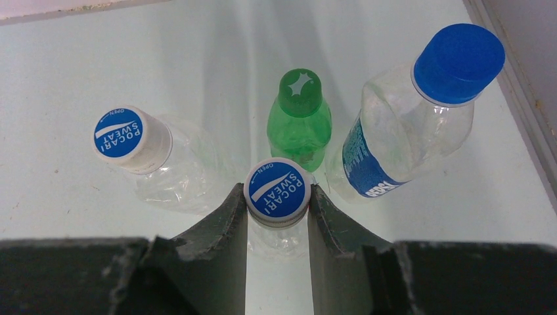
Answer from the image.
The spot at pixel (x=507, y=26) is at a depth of forty-one centimetres.
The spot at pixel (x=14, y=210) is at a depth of thirty-four centimetres.
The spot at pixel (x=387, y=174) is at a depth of nineteen centimetres.
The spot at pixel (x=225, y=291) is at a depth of nine centimetres.
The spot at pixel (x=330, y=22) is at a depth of forty-one centimetres.
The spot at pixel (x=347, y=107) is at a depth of thirty-six centimetres.
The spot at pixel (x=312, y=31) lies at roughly forty centimetres from the camera.
